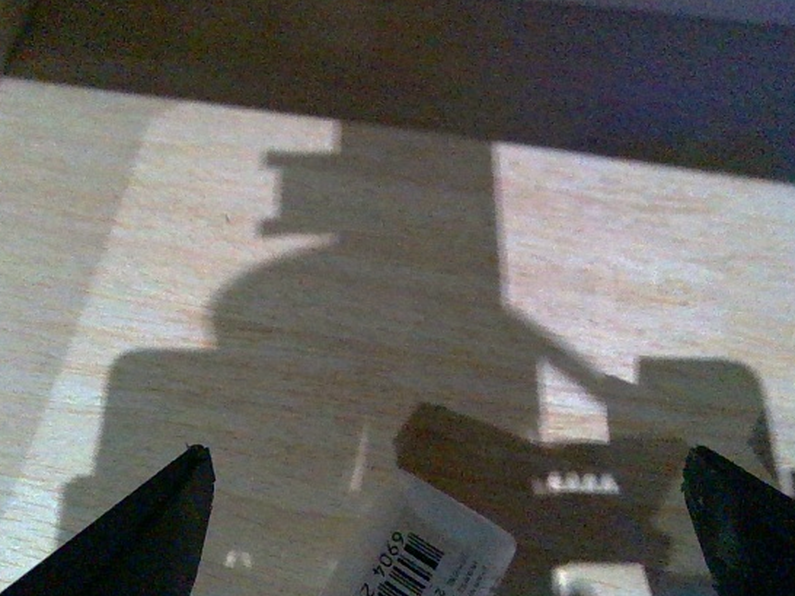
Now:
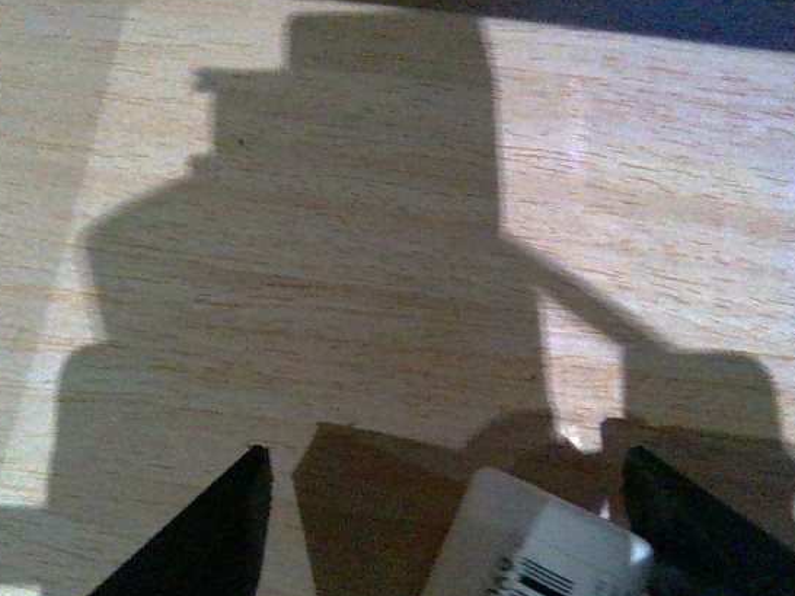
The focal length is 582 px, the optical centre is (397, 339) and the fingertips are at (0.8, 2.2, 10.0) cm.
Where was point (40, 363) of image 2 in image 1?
[60, 382]
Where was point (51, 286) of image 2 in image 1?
[76, 324]
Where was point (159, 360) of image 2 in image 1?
[150, 384]
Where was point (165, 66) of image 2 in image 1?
[176, 160]
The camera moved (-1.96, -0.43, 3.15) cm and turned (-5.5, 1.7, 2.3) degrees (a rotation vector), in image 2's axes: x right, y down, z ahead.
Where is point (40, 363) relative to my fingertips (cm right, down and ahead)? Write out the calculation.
Same point in image 1: (60, 382)
Lens distortion: small
Without the rotation = (60, 382) rotated by (5.5, -1.7, -2.3) degrees = (39, 340)
Parallax in y = 340 - 363 = -23 px
Pixels from centre = 340 - 339 = 1 px
Depth = (focal length * move down - pixels from centre * move ahead) / parallax = (582 * (-0.43) - 1 * 3.15) / (-23) = (-250.26 - 3.15) / (-23) = -253.41 / (-23) = 11.0 cm
Right of the camera = (x - centre x) * depth / focal length = (40 - 397) * 11.0 / 582 = -6.7 cm
Down from the camera = (y - centre y) * depth / focal length = (363 - 339) * 11.0 / 582 = 0.5 cm
From the fingertips = (right, down, depth) - fingertips = (-6.7, 0.5, 11.0) - (0.8, 2.2, 10.0) = (-7.5, -1.7, 1.0) cm
Would the fingertips close on that exact spot? no
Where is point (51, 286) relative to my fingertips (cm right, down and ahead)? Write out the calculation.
Same point in image 1: (76, 324)
Lens distortion: small
Without the rotation = (76, 324) rotated by (5.5, -1.7, -2.3) degrees = (50, 281)
Parallax in y = 281 - 286 = -5 px, too small to triangulate
Estimated depth ≈ 11.7 cm
Right of the camera = (x - centre x) * depth / focal length = (51 - 397) * 11.7 / 582 = -7.0 cm
Down from the camera = (y - centre y) * depth / focal length = (286 - 339) * 11.7 / 582 = -1.1 cm
From the fingertips = (right, down, depth) - fingertips = (-7.0, -1.1, 11.7) - (0.8, 2.2, 10.0) = (-7.8, -3.3, 1.7) cm
Would the fingertips close on that exact spot? no
